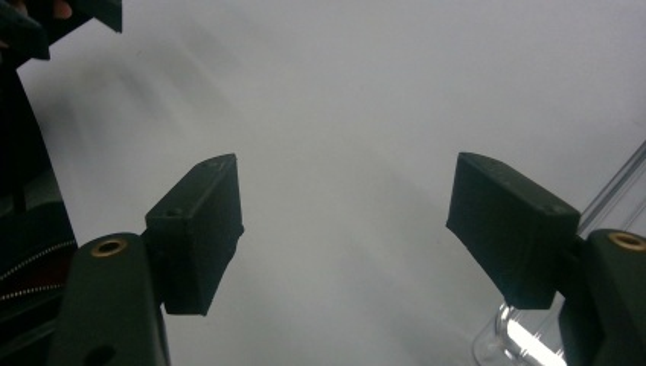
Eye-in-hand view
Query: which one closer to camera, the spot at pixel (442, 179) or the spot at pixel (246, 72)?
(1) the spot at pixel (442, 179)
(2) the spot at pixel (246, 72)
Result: 1
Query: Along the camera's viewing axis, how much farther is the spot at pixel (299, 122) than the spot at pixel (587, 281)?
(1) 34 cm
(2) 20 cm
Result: 2
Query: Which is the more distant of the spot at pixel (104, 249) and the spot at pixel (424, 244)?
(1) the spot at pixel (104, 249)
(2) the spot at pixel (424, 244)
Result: 2
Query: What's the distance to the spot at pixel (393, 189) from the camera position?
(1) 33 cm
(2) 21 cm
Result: 2
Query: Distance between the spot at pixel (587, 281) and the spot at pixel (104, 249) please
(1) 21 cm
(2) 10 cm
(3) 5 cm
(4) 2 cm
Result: 2
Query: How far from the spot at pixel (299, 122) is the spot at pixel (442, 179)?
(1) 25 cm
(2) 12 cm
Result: 2
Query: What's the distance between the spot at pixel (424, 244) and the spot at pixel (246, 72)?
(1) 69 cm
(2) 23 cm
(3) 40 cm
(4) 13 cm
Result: 2
